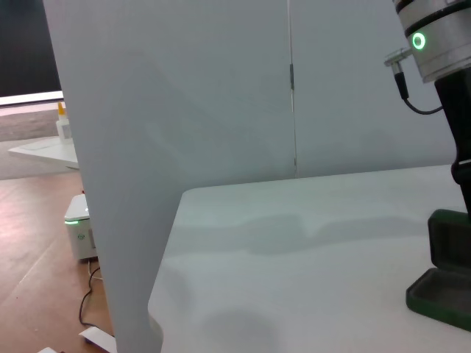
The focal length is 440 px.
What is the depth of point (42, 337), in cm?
180.2
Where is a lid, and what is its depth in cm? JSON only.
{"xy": [449, 226], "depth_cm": 43.4}
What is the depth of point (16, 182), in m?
3.81
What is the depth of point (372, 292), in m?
0.46
